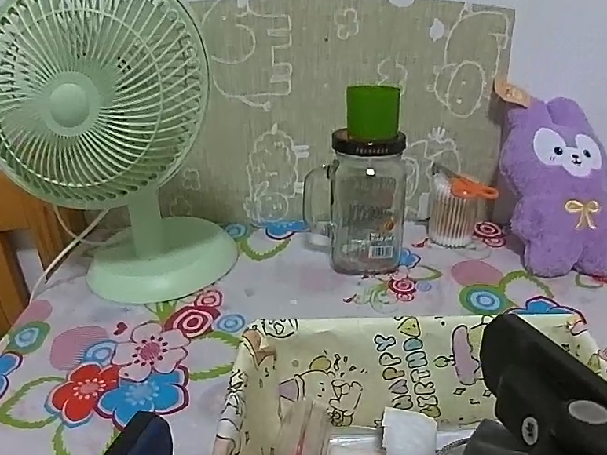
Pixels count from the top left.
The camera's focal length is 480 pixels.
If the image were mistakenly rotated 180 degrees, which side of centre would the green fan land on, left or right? right
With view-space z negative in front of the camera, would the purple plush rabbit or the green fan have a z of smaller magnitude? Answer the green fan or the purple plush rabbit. the green fan
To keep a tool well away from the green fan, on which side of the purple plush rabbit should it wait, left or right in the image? right
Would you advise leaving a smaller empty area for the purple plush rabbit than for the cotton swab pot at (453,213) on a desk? no
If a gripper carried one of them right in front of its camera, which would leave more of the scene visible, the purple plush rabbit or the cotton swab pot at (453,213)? the cotton swab pot
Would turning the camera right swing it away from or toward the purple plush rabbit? toward
